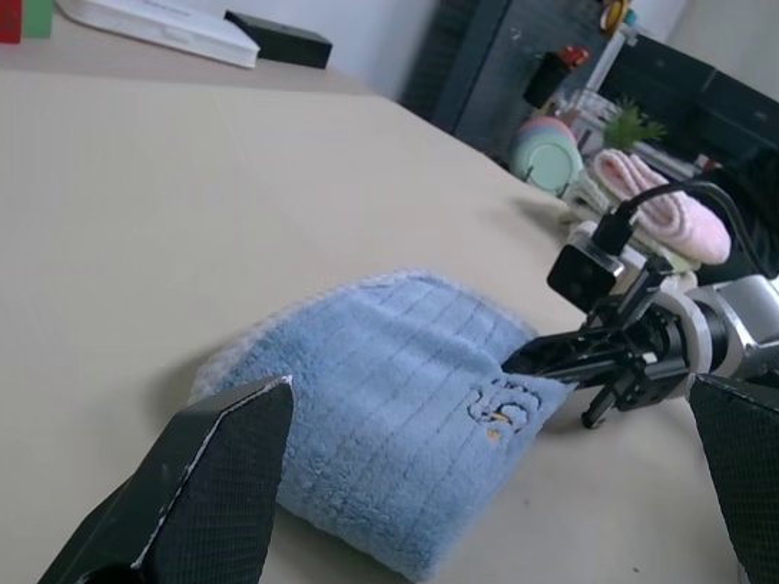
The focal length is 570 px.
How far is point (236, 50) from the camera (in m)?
0.655
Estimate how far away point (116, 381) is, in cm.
22.0
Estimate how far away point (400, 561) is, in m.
0.198
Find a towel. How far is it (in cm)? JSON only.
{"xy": [413, 428], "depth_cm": 22.9}
